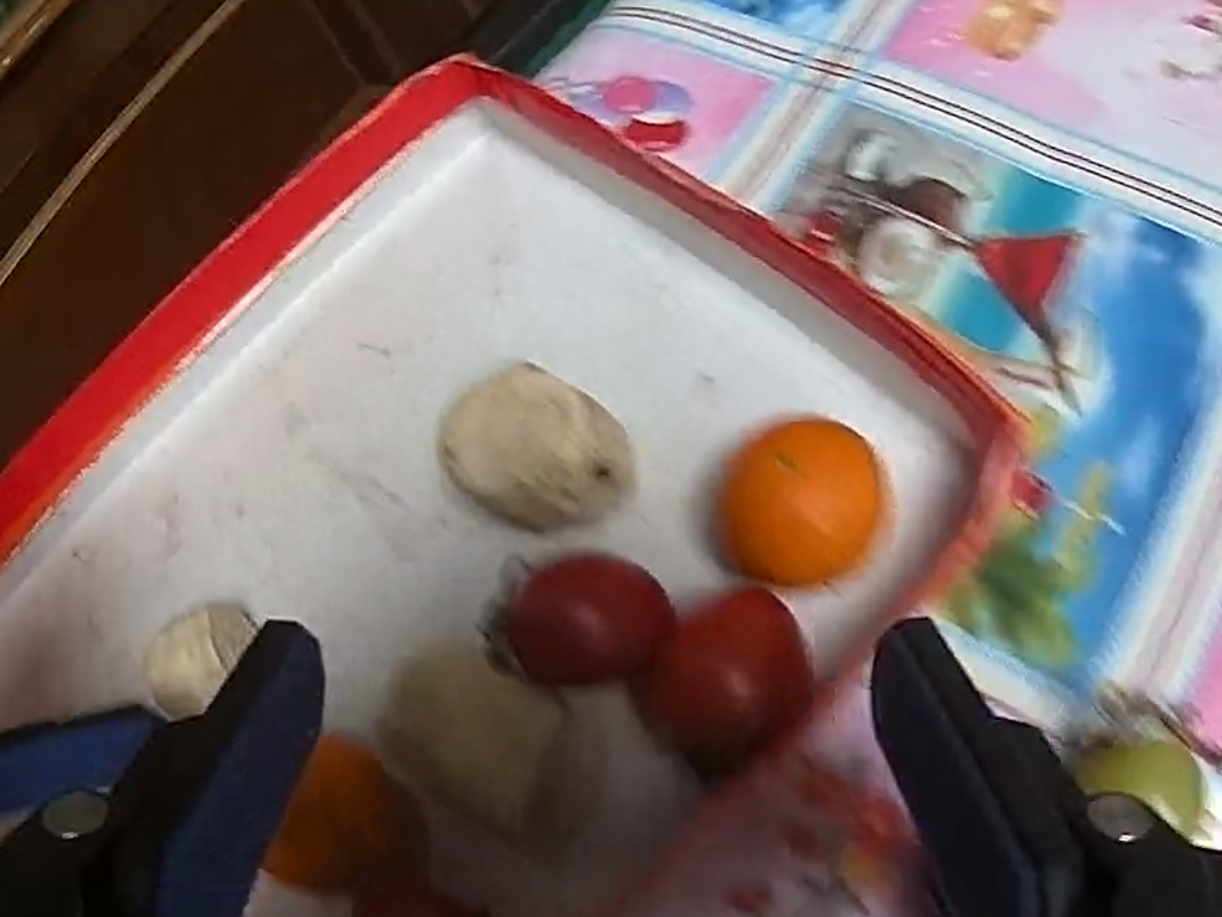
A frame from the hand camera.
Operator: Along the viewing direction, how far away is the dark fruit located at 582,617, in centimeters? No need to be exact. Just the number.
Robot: 17
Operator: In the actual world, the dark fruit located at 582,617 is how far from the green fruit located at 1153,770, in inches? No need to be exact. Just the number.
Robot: 4
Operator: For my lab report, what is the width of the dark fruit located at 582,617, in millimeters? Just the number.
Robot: 34
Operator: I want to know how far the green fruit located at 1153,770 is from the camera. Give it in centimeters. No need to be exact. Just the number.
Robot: 13
